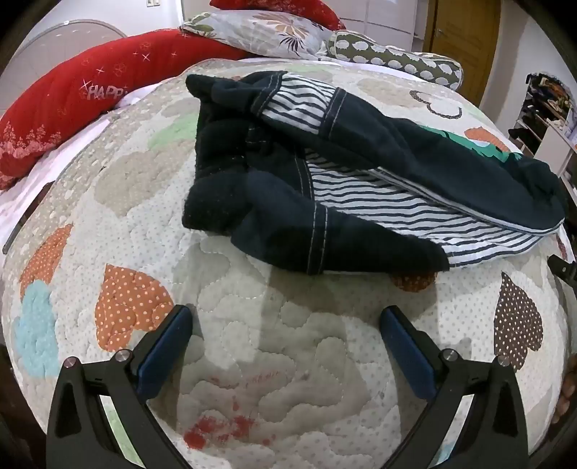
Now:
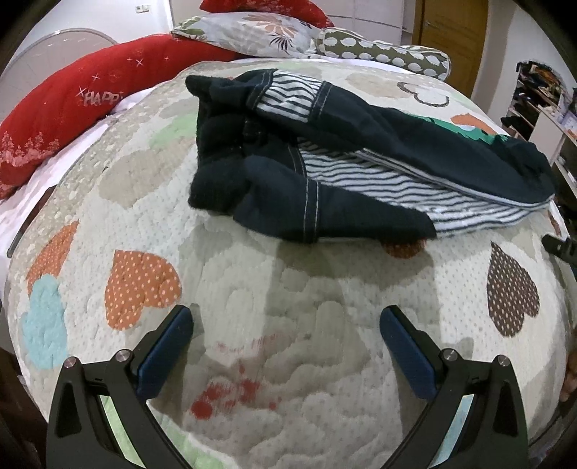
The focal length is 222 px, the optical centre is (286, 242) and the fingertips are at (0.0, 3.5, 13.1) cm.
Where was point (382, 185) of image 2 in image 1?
[394, 207]
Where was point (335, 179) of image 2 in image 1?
[344, 200]
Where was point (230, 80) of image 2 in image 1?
[234, 82]
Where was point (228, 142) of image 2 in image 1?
[229, 150]
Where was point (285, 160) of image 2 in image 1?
[290, 174]
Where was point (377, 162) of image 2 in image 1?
[390, 182]
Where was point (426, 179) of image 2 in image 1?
[441, 203]
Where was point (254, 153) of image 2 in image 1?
[257, 166]
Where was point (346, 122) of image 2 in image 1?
[361, 138]
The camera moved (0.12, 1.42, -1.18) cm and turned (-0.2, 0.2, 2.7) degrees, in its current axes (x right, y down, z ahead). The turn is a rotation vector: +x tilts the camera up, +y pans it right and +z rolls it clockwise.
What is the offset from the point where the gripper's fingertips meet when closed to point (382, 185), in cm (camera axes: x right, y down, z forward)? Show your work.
In image 1: (394, 207)
Lens distortion: too large to triangulate
Depth by eye ≈ 14.3 cm
Right of the camera ≈ 6.8 cm
Down from the camera ≈ -4.0 cm
From the fingertips = (right, down, depth) - fingertips = (6.8, -4.0, 14.3) - (0.0, 3.5, 13.1) = (6.8, -7.5, 1.2) cm
Would closing now pinch that exact spot? no
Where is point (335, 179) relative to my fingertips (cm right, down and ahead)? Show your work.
In image 1: (344, 200)
Lens distortion: small
Without the rotation = (344, 200) rotated by (0.2, -0.2, -2.7) degrees = (341, 197)
Parallax in y = 197 - 179 = 18 px
Pixels from centre = 197 - 242 = -45 px
Depth = (focal length * move down - pixels from centre * move ahead) / parallax = (222 * 1.42 - (-45) * (-1.18)) / 18 = (315.24 - 53.1) / 18 = 262.14 / 18 = 14.6 cm
Right of the camera ≈ 3.4 cm
Down from the camera ≈ -4.3 cm
From the fingertips = (right, down, depth) - fingertips = (3.4, -4.3, 14.6) - (0.0, 3.5, 13.1) = (3.4, -7.8, 1.5) cm
Would closing now pinch that exact spot? no
